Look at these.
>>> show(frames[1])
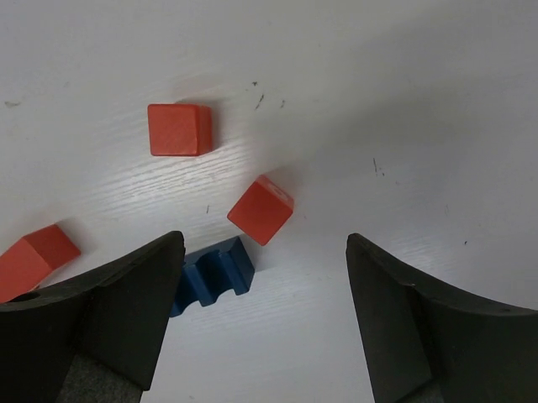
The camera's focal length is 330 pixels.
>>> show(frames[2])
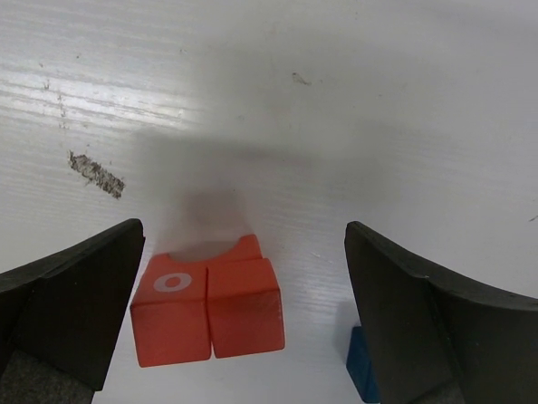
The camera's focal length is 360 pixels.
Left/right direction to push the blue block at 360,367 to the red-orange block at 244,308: left.
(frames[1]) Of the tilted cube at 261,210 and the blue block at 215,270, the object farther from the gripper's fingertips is the blue block.
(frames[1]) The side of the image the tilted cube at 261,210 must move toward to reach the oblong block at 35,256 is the left.
